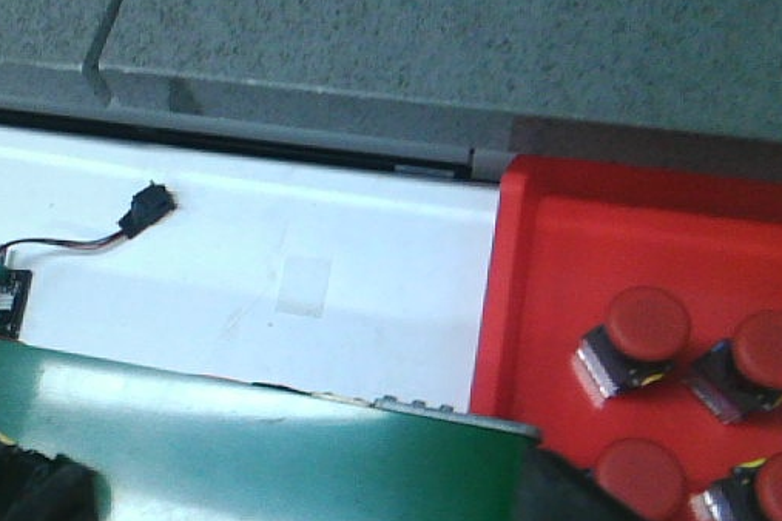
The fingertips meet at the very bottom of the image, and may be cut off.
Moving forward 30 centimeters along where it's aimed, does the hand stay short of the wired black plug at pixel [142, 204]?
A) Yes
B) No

A) Yes

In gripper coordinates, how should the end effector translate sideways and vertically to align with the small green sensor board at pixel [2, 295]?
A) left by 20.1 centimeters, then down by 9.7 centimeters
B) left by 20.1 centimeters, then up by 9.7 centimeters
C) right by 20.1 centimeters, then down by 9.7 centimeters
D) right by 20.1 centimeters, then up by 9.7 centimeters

A) left by 20.1 centimeters, then down by 9.7 centimeters

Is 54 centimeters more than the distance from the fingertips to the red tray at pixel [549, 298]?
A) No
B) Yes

B) Yes

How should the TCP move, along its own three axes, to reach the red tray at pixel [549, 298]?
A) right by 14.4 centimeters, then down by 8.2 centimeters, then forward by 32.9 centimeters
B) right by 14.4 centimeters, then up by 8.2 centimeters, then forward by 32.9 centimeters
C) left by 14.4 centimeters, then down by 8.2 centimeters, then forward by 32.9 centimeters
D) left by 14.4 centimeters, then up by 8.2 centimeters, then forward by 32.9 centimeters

A) right by 14.4 centimeters, then down by 8.2 centimeters, then forward by 32.9 centimeters

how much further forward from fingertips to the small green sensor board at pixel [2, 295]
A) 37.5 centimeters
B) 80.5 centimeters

A) 37.5 centimeters

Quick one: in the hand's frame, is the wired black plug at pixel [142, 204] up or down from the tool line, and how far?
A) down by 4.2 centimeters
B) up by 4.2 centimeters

A) down by 4.2 centimeters

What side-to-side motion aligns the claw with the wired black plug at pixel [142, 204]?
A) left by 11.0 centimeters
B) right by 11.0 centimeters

A) left by 11.0 centimeters

